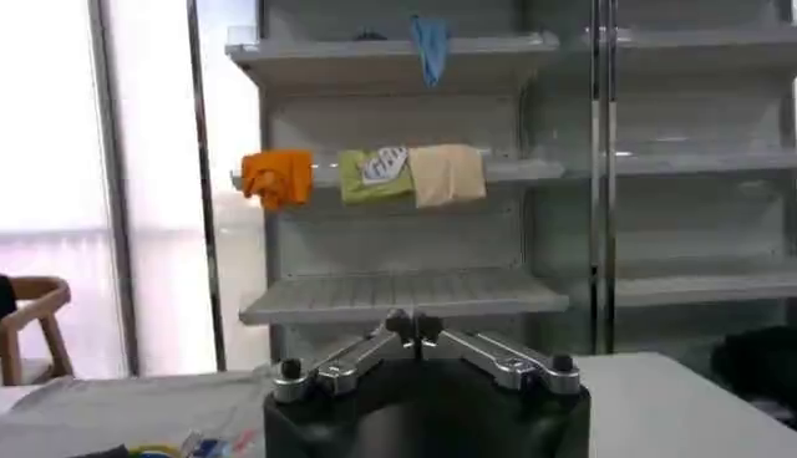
Question: For the fabric at [446, 167], is its width over 29 centimetres?
a: Yes b: No
Answer: b

